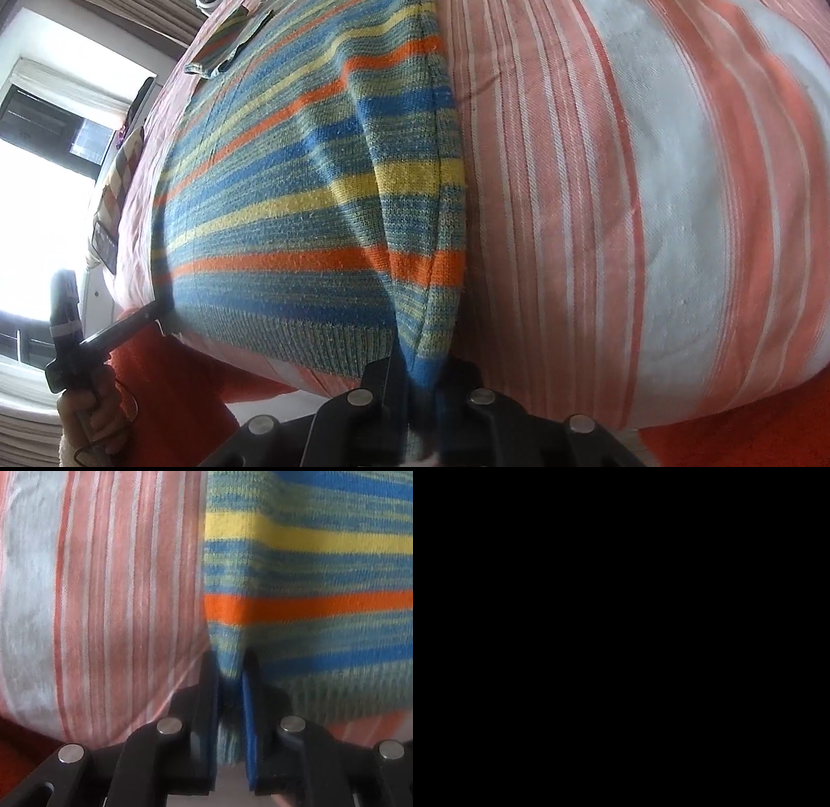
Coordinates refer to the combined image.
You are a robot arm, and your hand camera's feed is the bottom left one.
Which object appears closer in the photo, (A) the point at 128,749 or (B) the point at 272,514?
(A) the point at 128,749

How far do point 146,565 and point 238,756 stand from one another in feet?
0.24

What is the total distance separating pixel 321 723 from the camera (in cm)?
11.6

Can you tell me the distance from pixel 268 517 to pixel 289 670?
54 millimetres

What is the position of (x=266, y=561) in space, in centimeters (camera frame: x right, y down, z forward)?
(2.0, -2.6, 10.2)

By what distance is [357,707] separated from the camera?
11.6 centimetres

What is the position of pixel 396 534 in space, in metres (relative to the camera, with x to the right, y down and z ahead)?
(0.080, -0.041, 0.110)

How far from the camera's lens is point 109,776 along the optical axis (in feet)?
0.23

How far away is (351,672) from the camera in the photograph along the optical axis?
112mm

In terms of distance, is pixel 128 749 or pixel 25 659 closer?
pixel 128 749

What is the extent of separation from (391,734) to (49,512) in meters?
0.17

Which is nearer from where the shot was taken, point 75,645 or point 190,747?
point 190,747

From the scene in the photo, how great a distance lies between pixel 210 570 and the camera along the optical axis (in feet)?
0.33

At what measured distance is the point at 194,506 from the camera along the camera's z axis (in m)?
0.10

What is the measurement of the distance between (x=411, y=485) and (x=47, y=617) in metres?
0.16

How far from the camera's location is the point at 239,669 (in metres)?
0.10

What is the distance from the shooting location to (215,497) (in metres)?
0.10
